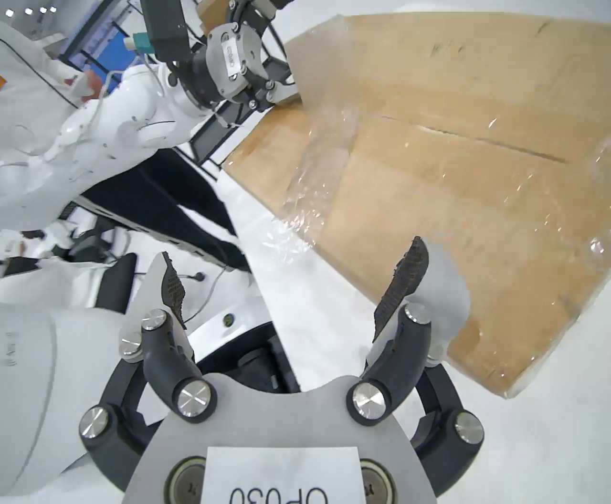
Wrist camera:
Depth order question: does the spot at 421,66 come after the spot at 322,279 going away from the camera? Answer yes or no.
No
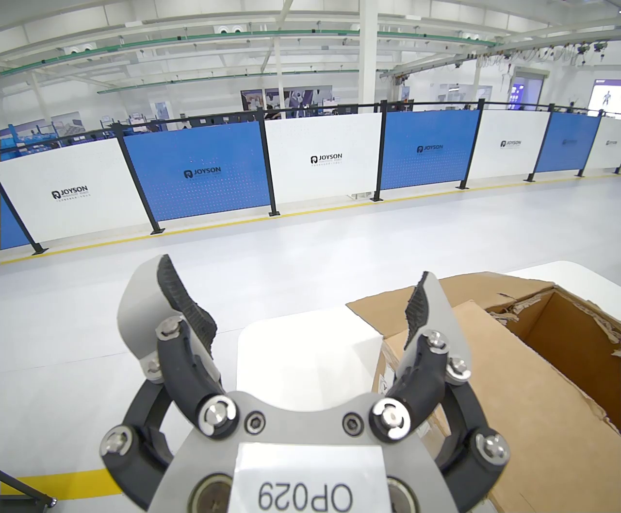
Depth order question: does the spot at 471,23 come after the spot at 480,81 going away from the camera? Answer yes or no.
No
